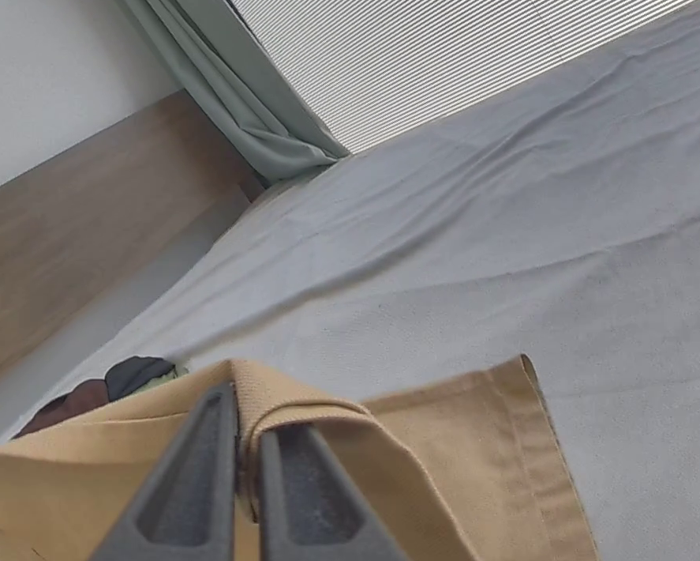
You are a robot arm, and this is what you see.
Pixel x=226, y=192: more than 760 millimeters from the lens or not?
Yes.
What distance separates pixel x=232, y=166 from the camera?
Around 1335 millimeters.
Please compare pixel x=371, y=193 and pixel x=358, y=52 and say which is nearer to the camera.
Pixel x=371, y=193.
Camera distance of pixel x=208, y=31?
Around 1035 millimeters.
camera to pixel x=325, y=85 distance pls
Around 1159 millimeters.
Give me the range from the camera to pixel x=414, y=53.
Around 1019 millimeters.
Next, the distance between pixel x=358, y=52 and pixel x=325, y=85.
Around 154 millimeters.
